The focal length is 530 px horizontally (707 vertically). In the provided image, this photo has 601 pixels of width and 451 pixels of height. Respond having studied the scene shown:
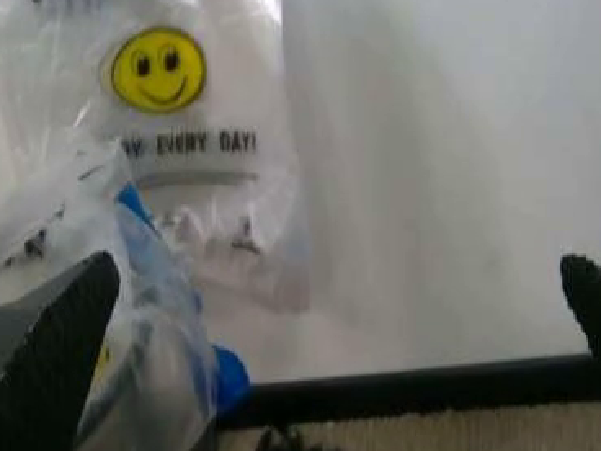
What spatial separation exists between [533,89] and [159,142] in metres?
0.378

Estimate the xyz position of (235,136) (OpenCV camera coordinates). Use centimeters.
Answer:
(-5.9, -6.1, 48.7)

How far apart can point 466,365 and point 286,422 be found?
0.234 m

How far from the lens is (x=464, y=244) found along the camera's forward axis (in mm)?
601

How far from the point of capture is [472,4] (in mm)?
521

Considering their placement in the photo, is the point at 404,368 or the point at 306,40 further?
the point at 404,368

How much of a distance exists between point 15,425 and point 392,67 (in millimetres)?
506

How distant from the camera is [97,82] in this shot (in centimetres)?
53.1

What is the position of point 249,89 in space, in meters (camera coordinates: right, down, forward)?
(-0.045, -0.087, 0.460)

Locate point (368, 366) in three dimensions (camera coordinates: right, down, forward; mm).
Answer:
(84, 133, 662)

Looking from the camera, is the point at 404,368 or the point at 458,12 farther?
the point at 404,368

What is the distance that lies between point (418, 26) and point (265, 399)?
1.269 feet

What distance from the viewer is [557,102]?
0.545 m

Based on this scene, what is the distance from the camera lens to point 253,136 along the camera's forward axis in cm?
47.2

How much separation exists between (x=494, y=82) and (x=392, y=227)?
0.153m

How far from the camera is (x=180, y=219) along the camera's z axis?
1.819 feet

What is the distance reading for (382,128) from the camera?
0.564m

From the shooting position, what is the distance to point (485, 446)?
0.624 meters

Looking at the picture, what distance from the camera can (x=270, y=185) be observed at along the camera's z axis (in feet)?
1.550

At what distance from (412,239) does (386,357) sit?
12.3 cm
